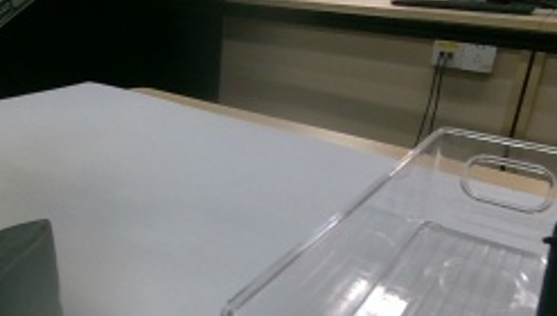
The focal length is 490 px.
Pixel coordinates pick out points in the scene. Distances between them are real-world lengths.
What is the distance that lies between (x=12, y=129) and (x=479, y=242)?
1.556 feet

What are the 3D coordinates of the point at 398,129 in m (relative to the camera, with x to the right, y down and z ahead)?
(0.387, -0.088, 1.634)

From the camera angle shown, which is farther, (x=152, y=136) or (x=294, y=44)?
(x=294, y=44)

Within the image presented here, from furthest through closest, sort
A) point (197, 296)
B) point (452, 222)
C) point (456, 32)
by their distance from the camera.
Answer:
point (456, 32) → point (452, 222) → point (197, 296)

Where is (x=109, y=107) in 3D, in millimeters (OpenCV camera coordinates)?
(-215, -64, 618)

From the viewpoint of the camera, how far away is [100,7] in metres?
1.453

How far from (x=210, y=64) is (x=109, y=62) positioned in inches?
12.41

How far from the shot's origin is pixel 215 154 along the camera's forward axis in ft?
1.569

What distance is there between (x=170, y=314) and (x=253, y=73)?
5.451 feet

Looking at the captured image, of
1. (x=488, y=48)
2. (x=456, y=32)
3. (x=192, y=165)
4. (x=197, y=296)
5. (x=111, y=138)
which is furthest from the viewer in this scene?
(x=488, y=48)

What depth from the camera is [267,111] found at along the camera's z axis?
187.6 centimetres

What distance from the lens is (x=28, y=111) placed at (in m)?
0.585

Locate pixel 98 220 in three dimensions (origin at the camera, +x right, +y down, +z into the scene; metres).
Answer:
(-0.130, 0.045, 0.344)

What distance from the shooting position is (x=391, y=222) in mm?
278

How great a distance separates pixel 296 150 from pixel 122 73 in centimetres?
123.0

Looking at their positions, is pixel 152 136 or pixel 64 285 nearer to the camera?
pixel 64 285

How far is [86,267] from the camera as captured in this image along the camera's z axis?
11.29 inches

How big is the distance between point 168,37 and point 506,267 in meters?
1.377

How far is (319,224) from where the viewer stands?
1.160ft

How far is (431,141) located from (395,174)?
6.9cm

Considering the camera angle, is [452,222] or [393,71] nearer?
[452,222]

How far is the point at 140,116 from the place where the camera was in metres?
0.583

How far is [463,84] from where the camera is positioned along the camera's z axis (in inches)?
59.01
